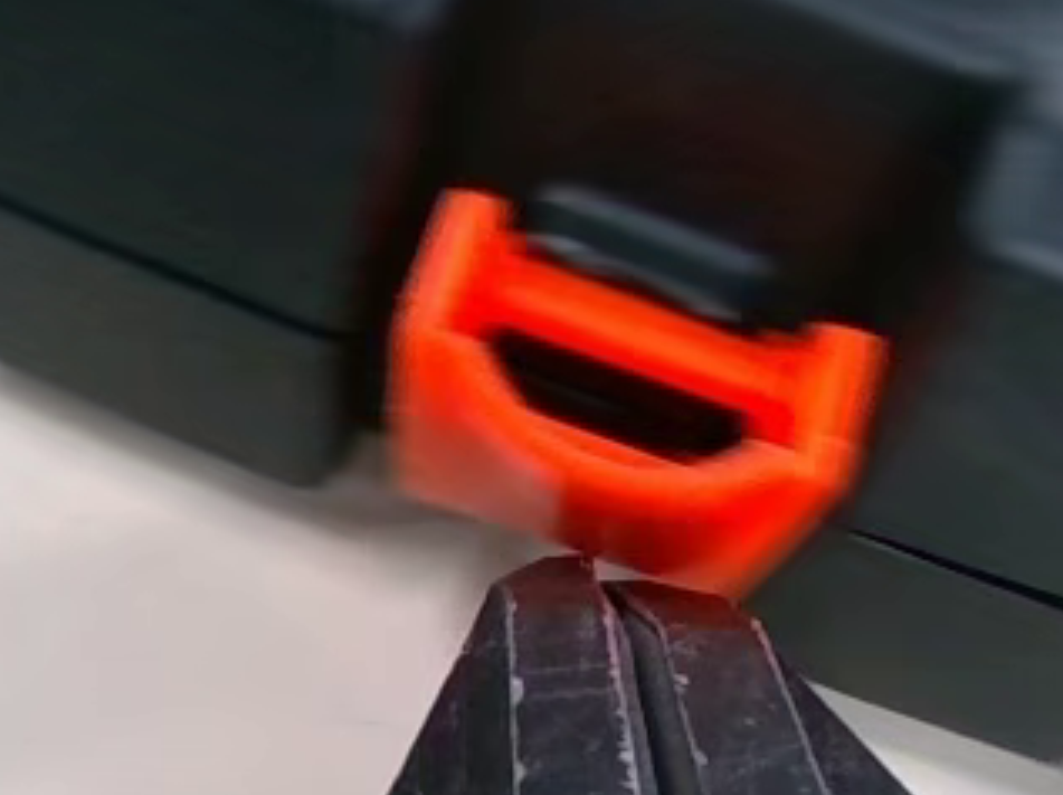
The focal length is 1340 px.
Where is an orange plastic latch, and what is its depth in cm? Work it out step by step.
Pixel: (702, 524)
Edge pixels: (571, 544), (658, 304)
Apparent span = sqrt((658 - 571)**2 + (544 - 304)**2) = 255 px
Physical span ~ 1.8 cm
Distance = focal length * physical span / apparent span = 1340 * 1.8 / 255 = 9.5 cm
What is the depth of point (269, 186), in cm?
8.9
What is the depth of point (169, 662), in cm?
12.0
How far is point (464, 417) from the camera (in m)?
0.09
